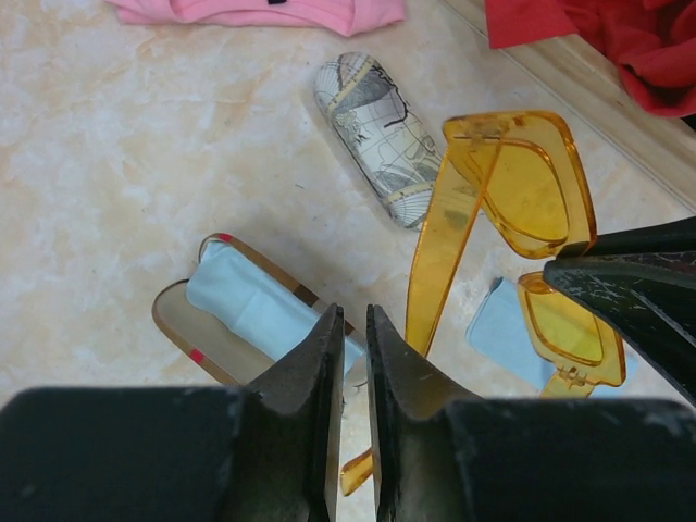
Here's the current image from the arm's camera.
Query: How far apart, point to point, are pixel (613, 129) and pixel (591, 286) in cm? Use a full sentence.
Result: The segment joining pixel (613, 129) and pixel (591, 286) has a length of 28.3cm.
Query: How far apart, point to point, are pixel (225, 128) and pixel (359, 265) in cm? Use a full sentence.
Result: The segment joining pixel (225, 128) and pixel (359, 265) has a length of 16.3cm.
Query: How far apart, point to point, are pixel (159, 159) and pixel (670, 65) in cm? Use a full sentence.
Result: The segment joining pixel (159, 159) and pixel (670, 65) has a length of 38.4cm.
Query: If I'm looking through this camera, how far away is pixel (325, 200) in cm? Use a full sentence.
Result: The z-distance from the camera to pixel (325, 200) is 35.9cm.
